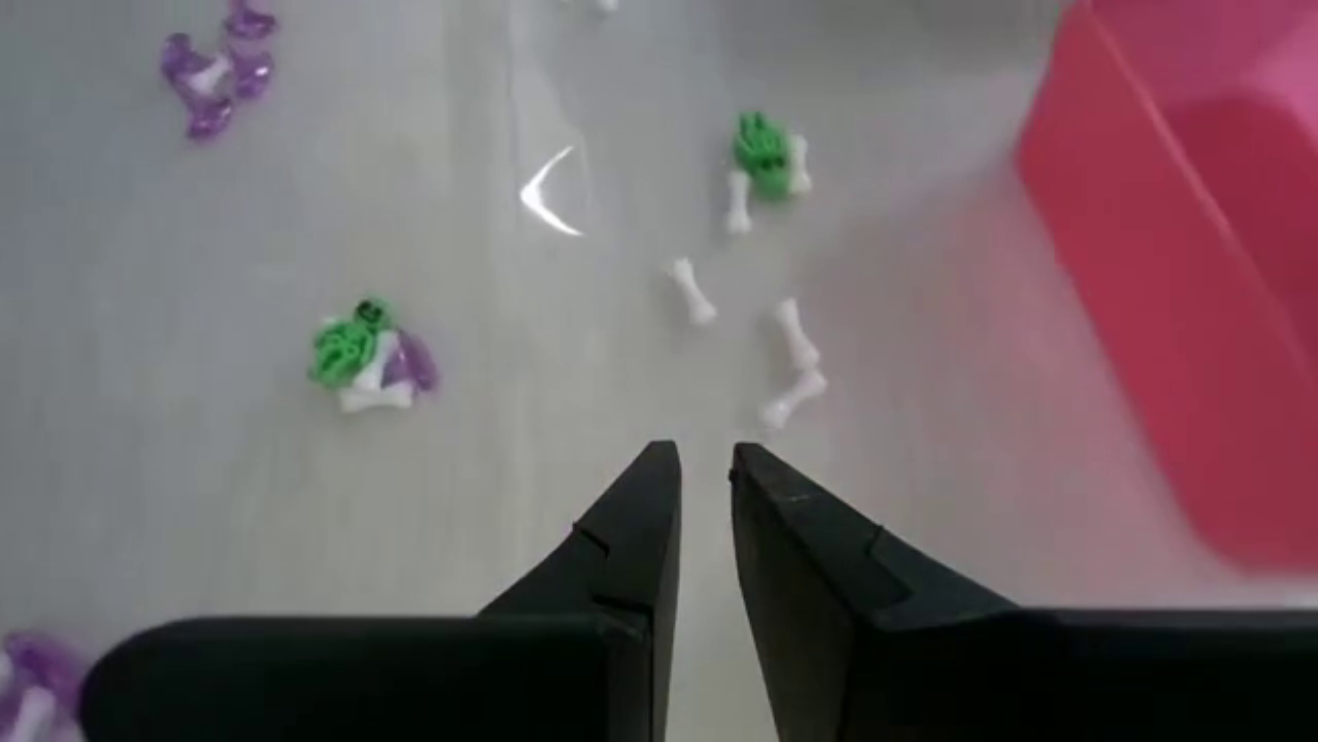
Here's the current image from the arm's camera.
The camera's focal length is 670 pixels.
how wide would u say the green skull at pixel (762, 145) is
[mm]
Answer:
Roughly 21 millimetres
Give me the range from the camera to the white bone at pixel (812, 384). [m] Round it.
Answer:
Roughly 0.22 metres
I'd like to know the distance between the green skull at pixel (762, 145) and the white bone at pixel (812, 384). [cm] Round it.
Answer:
Roughly 9 centimetres
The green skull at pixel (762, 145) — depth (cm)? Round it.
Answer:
Roughly 25 centimetres
